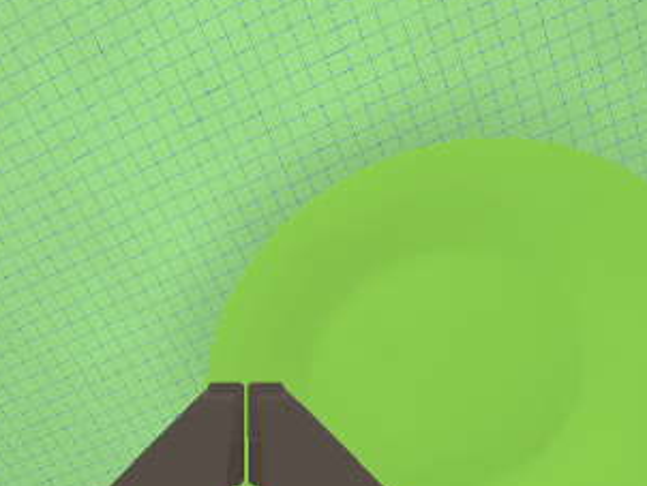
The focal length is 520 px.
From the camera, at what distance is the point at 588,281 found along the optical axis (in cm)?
24.3

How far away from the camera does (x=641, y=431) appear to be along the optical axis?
255 millimetres

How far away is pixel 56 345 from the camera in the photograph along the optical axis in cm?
23.0

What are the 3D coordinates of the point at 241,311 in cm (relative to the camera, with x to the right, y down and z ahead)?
(-3.5, 2.9, 21.4)

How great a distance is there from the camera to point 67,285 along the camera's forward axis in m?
0.224

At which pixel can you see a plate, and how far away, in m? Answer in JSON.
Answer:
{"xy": [493, 345], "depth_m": 0.249}

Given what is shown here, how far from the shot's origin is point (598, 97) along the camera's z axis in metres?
0.234

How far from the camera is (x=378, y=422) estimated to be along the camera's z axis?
0.827 feet

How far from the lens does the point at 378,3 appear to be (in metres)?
0.216

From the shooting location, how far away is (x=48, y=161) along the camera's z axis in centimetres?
21.2

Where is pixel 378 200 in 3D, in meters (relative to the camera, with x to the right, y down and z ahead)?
(0.020, -0.016, 0.214)
